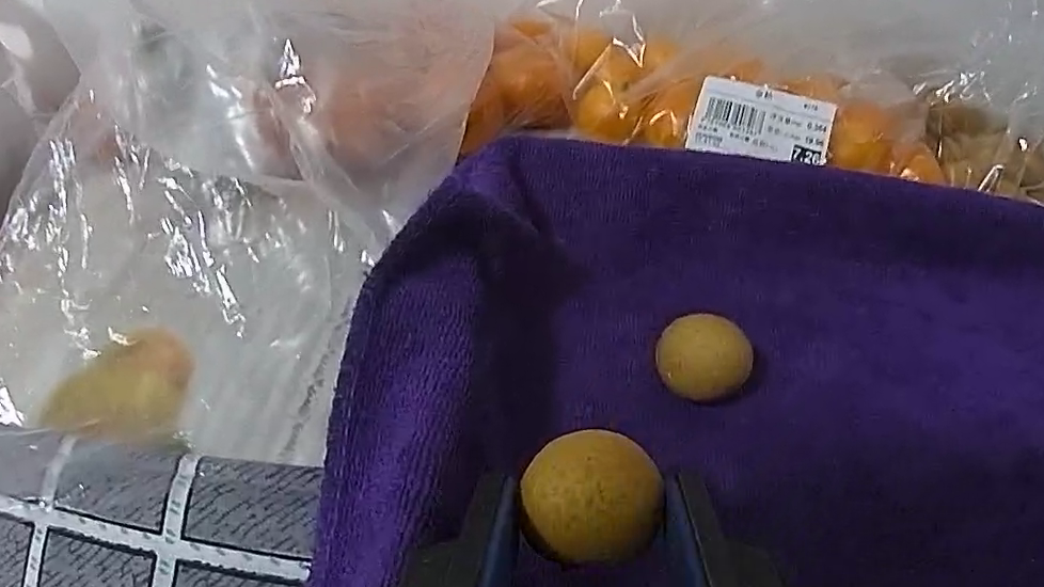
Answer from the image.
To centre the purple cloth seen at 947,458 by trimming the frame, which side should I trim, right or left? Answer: left
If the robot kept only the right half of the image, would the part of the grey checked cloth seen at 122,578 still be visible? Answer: no
